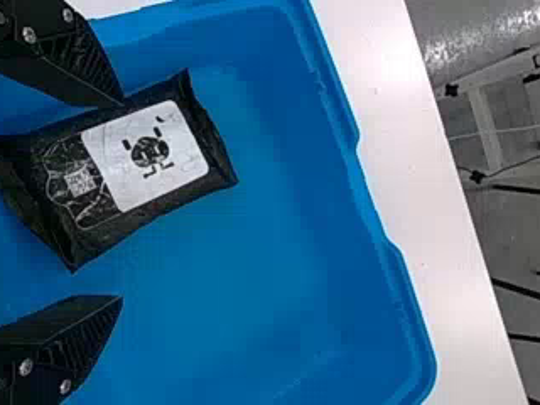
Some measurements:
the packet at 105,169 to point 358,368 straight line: 25 cm
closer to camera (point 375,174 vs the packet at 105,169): The packet at 105,169
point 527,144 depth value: 183 cm
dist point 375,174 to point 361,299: 13 cm
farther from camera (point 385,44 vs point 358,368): Point 385,44
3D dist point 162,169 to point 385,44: 27 cm
